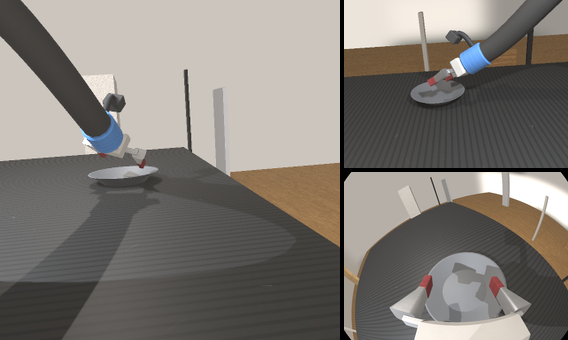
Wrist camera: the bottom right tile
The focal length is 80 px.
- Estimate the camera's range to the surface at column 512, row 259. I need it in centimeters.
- 17.1cm
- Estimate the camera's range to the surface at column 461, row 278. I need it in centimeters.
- 16.9cm
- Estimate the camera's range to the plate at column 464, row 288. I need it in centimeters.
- 15.4cm
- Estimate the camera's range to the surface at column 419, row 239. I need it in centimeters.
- 30.9cm
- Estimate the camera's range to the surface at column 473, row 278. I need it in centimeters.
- 16.2cm
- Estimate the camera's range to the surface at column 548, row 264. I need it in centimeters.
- 12.7cm
